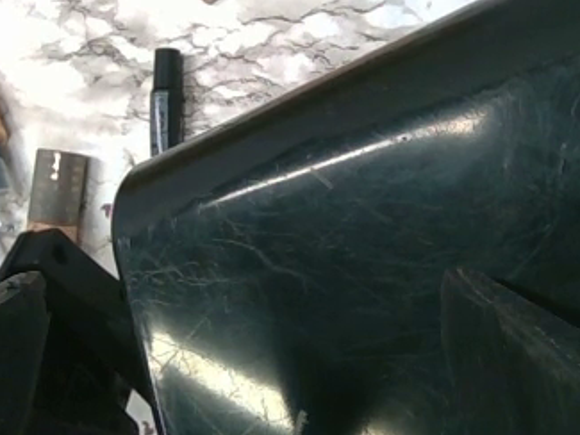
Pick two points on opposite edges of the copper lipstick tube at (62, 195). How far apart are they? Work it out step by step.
Physical size ≈ 3.3 cm
Edges: (30, 191), (85, 199)
Apparent size = √((85 − 30)² + (199 − 191)²) = 56 px
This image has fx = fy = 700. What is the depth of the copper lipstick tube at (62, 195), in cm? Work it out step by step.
Distance = focal length × physical size ÷ apparent size = 700 × 3.3 ÷ 56 = 41.2 cm
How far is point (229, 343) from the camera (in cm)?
17.8
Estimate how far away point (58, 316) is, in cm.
27.3
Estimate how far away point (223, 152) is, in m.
0.188
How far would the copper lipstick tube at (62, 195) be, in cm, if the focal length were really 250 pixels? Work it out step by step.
Distance = focal length × physical size ÷ apparent size = 250 × 3.3 ÷ 56 = 14.7 cm
